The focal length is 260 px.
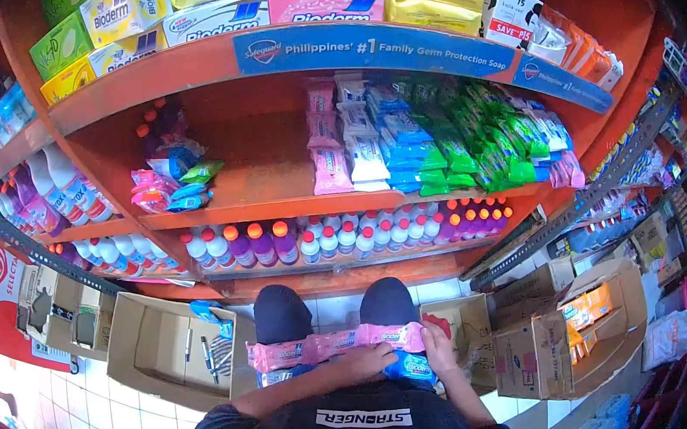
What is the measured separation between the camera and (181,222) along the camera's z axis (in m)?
0.408

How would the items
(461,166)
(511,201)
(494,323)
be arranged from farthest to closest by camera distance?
(494,323) → (511,201) → (461,166)

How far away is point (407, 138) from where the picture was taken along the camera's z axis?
40.9 centimetres

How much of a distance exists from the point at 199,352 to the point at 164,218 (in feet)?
2.275

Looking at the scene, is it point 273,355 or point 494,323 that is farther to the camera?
point 494,323

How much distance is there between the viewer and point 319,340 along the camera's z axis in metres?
0.479

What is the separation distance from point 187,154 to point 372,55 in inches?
14.88

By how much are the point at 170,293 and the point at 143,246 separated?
0.427m

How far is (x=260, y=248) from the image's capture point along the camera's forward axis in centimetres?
58.1

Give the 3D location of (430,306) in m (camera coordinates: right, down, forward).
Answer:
(0.348, 0.359, 0.951)

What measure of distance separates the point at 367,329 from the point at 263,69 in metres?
0.495

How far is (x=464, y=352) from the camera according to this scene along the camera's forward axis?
2.741 feet

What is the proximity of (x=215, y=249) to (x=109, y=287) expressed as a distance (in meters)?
0.495

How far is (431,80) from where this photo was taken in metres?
0.538

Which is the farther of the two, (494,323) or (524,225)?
(494,323)

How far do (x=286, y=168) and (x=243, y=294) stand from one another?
591mm

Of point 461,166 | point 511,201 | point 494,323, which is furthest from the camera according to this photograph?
point 494,323

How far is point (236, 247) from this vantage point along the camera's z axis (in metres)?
0.565

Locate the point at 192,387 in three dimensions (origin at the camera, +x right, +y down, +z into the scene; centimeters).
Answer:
(-56.3, 66.2, 71.7)

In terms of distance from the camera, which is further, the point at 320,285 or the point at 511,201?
the point at 320,285

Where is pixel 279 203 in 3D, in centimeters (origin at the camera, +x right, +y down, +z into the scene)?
(-10.3, -1.8, 42.0)

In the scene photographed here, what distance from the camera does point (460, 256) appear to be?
93.7cm

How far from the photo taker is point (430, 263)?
3.176 ft
